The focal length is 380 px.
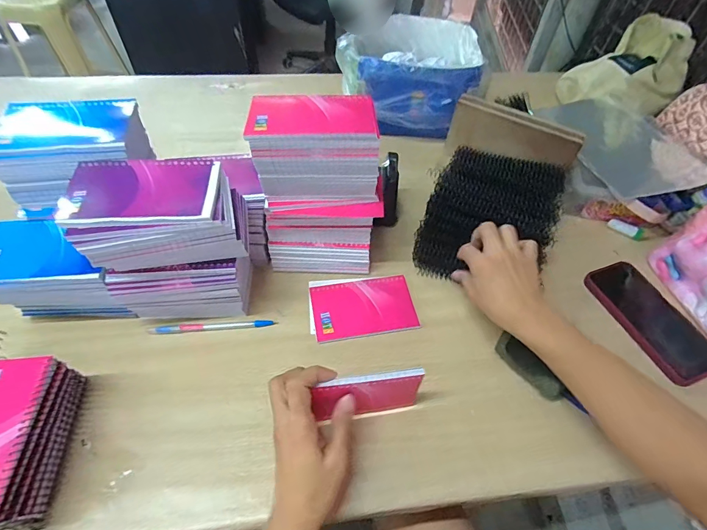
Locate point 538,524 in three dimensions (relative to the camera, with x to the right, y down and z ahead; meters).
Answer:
(0.549, 0.772, 1.139)

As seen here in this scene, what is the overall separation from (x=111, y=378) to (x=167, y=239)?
18.9cm

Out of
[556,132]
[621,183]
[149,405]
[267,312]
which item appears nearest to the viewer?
[149,405]

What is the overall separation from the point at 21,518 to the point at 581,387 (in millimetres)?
521

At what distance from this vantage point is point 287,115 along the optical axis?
401 millimetres

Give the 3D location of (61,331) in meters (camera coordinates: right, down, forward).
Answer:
(-0.362, 0.083, 0.475)

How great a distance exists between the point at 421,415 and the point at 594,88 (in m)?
0.729

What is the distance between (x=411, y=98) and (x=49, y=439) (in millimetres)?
676

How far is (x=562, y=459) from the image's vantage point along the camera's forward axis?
0.397 metres

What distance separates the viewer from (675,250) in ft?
1.787

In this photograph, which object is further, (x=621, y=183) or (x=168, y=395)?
(x=621, y=183)

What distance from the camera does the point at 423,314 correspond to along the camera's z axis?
49.9cm

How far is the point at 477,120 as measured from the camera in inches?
24.91

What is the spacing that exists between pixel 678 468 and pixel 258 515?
0.373 m

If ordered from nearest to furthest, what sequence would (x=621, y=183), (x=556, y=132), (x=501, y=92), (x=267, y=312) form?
(x=267, y=312)
(x=556, y=132)
(x=621, y=183)
(x=501, y=92)

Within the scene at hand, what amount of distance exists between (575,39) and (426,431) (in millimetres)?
963

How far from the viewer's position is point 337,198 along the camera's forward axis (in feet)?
1.499

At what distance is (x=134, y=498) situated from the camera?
36.6 centimetres

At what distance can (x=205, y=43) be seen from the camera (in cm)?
217.5

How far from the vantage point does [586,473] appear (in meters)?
0.382

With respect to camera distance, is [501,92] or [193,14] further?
[193,14]

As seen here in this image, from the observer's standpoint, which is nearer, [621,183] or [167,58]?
[621,183]

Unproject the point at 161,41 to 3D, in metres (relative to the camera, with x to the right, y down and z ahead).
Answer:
(-1.072, -1.253, 2.145)
